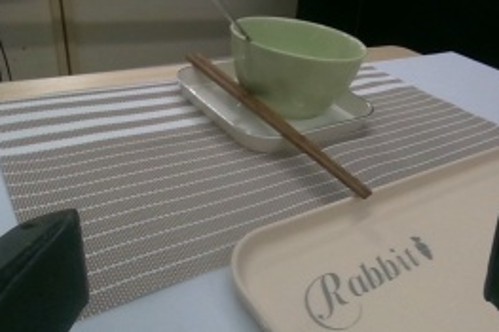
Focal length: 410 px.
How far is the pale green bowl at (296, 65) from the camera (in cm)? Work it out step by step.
Actual size ~ 10.5 cm
Edges: (231, 50), (350, 84)
Size in the image = sqrt((350 - 231)**2 + (84 - 50)**2) = 124 px
Depth = focal length * actual size / size in the image = 410 * 10.5 / 124 = 34.7 cm
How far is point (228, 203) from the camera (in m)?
0.27
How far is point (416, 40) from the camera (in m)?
1.39
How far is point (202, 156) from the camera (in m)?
0.31
